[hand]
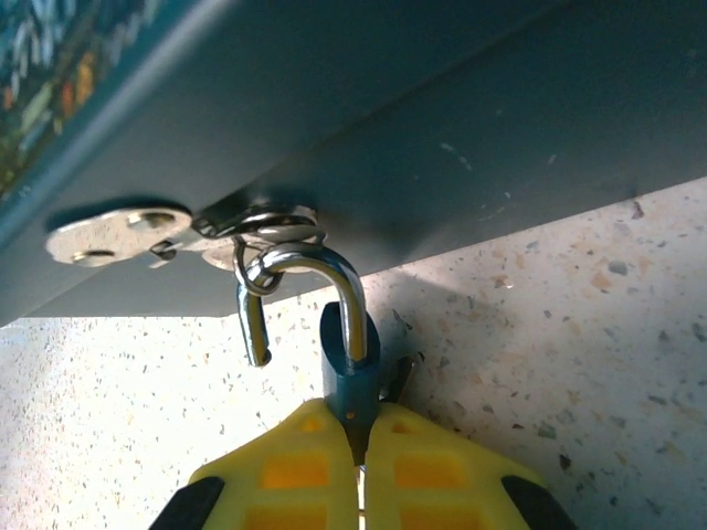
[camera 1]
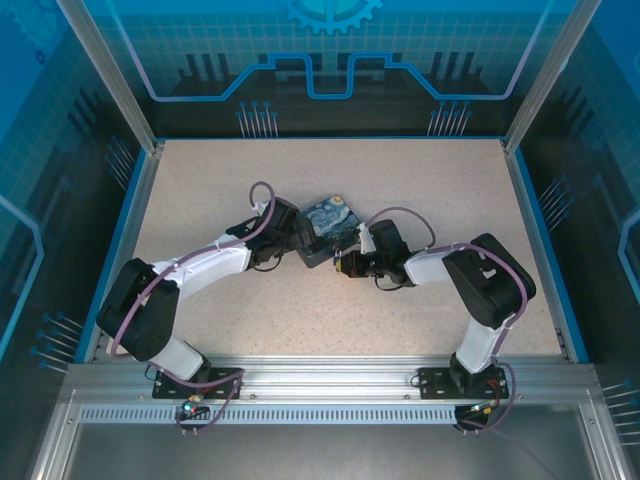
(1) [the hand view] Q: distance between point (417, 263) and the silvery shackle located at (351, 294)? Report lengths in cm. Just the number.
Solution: 3.1
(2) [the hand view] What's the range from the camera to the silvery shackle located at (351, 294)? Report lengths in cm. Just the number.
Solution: 7.2
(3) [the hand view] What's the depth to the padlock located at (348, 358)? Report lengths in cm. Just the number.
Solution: 8.0
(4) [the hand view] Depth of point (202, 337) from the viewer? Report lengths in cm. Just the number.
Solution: 15.3
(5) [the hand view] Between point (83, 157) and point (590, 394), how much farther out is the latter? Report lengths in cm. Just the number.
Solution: 3.2
